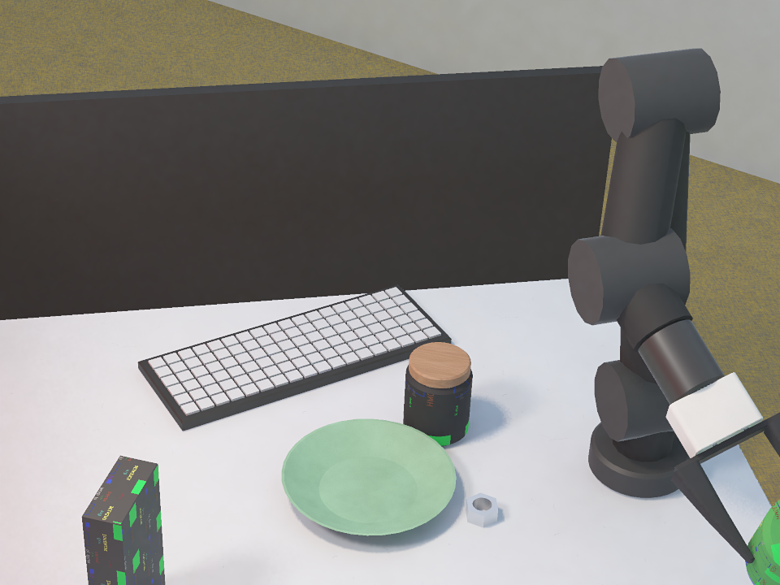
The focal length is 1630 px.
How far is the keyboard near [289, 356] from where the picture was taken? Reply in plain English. I'd estimate 6.4ft.
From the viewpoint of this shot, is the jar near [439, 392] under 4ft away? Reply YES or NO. NO
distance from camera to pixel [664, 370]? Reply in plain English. I'd estimate 5.1ft.
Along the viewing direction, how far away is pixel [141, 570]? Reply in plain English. Looks like 5.1ft.
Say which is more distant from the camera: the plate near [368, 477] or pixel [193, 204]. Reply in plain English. My answer is pixel [193, 204].
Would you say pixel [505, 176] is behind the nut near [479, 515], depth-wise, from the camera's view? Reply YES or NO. YES
